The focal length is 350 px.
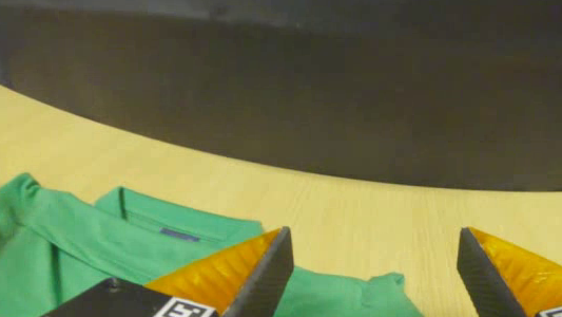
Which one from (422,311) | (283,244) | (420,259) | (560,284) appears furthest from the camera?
(420,259)

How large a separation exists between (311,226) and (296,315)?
107mm

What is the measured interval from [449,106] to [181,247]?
0.268m

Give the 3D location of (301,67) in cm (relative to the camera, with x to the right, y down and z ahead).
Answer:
(1.6, -8.9, 28.1)

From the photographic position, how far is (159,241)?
270mm

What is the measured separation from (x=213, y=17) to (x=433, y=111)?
0.222m

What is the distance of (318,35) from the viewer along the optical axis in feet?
0.839

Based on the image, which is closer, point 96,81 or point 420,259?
point 420,259

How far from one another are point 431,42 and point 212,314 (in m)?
0.250

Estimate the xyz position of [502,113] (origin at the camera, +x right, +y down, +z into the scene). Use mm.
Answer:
(194, -39, 249)

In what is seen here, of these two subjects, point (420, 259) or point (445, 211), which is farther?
point (445, 211)

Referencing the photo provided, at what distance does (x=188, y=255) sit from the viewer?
0.260 meters

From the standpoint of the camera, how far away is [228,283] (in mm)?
111

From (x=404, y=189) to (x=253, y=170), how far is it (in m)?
0.165

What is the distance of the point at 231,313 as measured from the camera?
92 mm

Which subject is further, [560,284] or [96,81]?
[96,81]

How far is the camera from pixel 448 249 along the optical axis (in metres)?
0.259

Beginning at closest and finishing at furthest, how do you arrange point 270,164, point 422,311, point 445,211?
point 422,311 < point 445,211 < point 270,164

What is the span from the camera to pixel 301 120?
1.056 ft

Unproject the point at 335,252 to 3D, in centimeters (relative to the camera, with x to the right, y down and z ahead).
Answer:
(4.1, 9.0, 27.3)

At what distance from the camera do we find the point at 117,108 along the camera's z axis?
0.408 meters

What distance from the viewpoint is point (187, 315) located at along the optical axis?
8.2 centimetres

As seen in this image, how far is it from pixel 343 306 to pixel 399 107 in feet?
0.639
